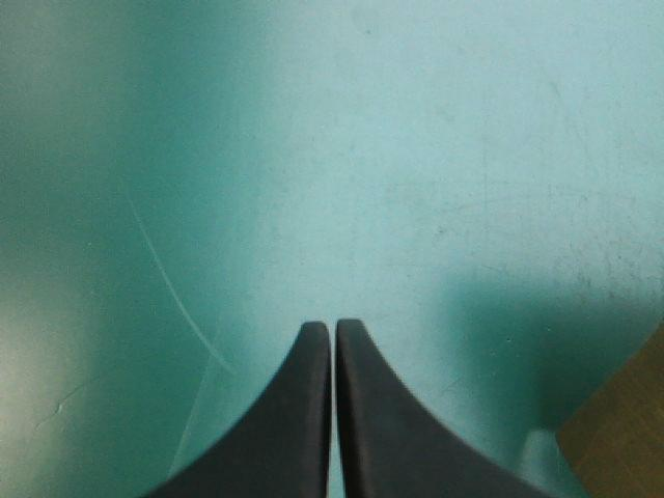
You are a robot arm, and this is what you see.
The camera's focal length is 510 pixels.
Q1. How far off is the spot at pixel (99, 263) from whoever took this picture?
A1. Somewhere near 28.3cm.

Q2. From this vantage point, how far off is the spot at pixel (461, 363)?
A2. 31.8cm from the camera.

Q3. From this vantage point, how far off is the spot at pixel (33, 17)?
A3. I'd say 30.3cm.

Q4. Looking at this photo, what's the depth of the spot at pixel (344, 341)?
A4. Looks like 10.3cm.

